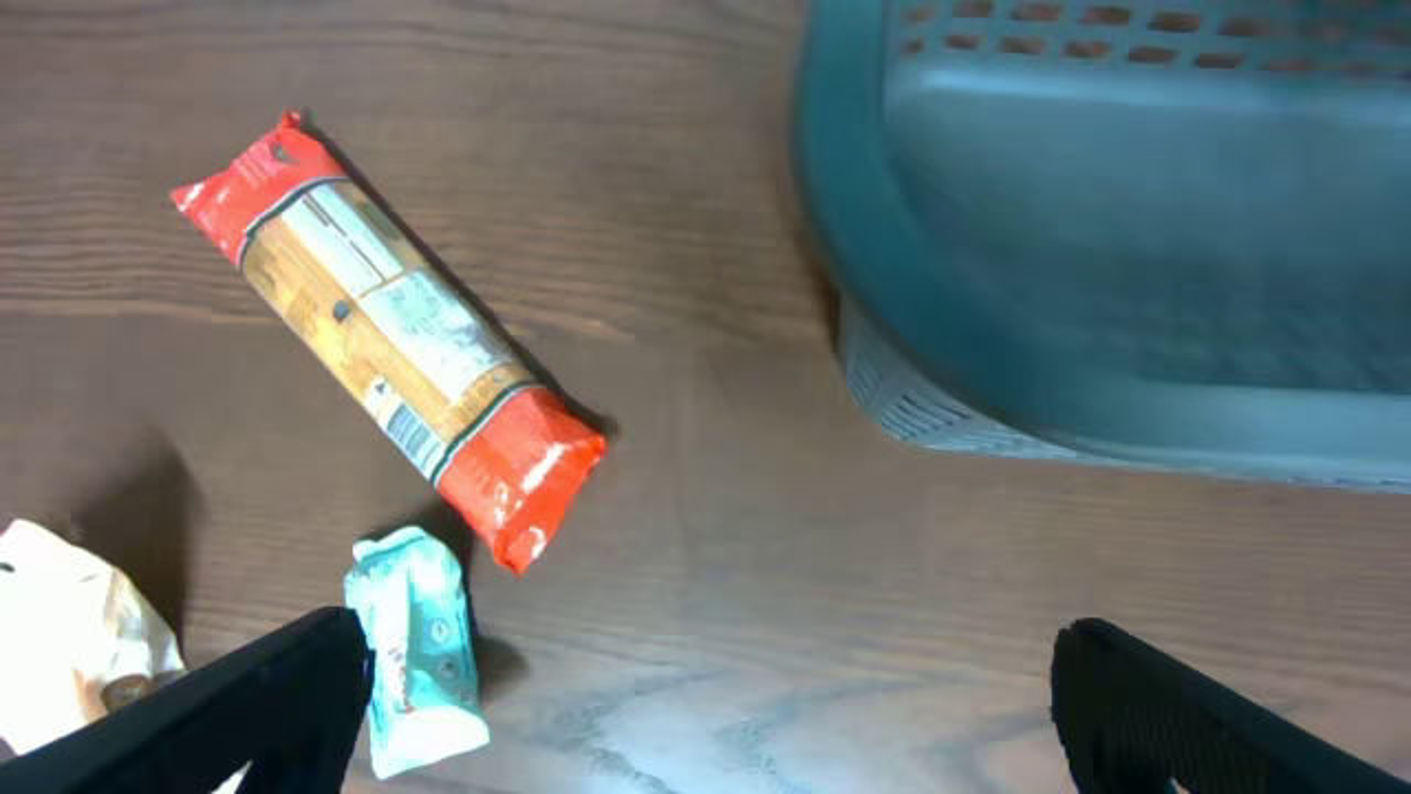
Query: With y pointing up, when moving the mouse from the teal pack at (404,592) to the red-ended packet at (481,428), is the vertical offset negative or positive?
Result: positive
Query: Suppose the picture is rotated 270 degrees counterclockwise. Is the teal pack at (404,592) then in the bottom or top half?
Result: top
